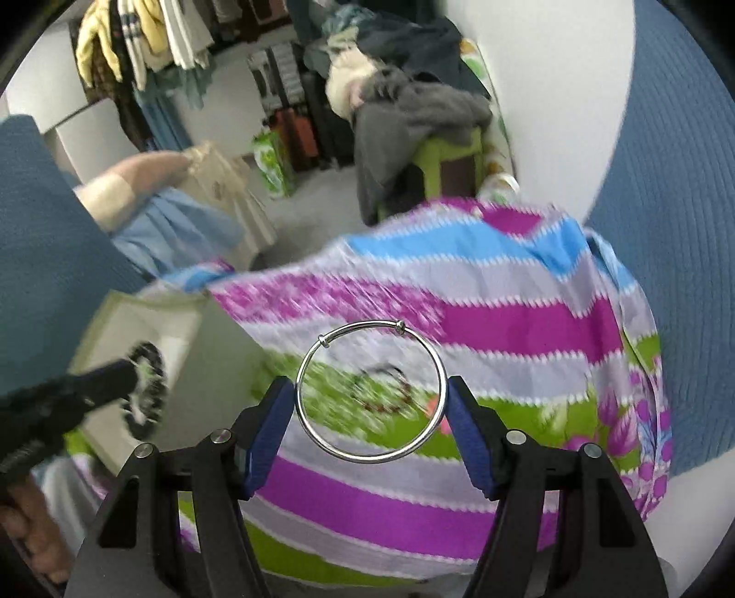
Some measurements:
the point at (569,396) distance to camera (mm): 202
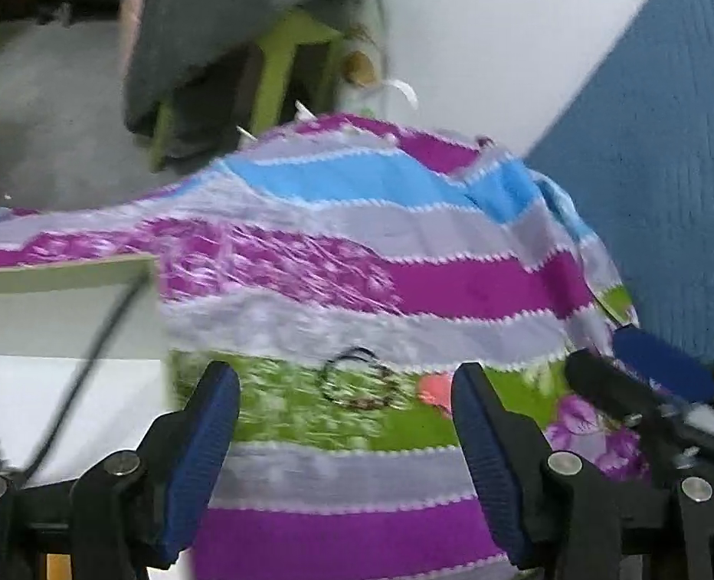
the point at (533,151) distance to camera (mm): 508
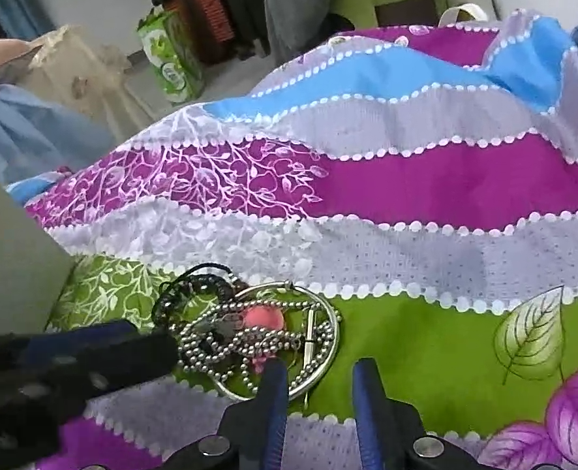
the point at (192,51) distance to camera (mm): 1443
